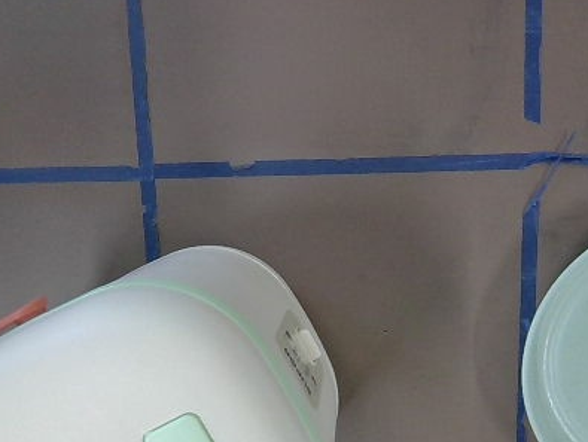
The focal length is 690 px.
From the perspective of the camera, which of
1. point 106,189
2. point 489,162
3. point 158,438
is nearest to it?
point 158,438

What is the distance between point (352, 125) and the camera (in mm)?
432

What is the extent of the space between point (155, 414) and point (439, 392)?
0.757 feet

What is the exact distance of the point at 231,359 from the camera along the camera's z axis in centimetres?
28.5

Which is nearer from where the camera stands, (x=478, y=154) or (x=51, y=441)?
(x=51, y=441)

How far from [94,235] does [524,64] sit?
295mm

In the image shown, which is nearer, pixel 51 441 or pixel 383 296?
pixel 51 441

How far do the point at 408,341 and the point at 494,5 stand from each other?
0.215 m

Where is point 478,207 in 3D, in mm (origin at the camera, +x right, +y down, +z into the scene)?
(116, -9, 427)

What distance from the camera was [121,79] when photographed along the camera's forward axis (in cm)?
44.9

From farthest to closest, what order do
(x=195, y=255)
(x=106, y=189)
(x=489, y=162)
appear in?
(x=106, y=189) → (x=489, y=162) → (x=195, y=255)

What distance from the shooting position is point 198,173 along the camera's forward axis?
45.0cm

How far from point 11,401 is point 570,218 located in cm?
32.7

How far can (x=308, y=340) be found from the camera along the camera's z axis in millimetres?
376

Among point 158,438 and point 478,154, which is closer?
point 158,438

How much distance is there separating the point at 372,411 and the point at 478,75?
0.228 meters

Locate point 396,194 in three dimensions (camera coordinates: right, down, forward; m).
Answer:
(0.065, -0.017, 0.433)

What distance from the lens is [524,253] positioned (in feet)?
1.402

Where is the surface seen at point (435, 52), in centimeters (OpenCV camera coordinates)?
(8.6, -10.2, 41.9)

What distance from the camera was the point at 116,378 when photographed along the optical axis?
28.0 cm

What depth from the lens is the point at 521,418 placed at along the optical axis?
44.2 centimetres

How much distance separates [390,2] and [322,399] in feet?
0.779

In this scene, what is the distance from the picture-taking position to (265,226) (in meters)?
0.448
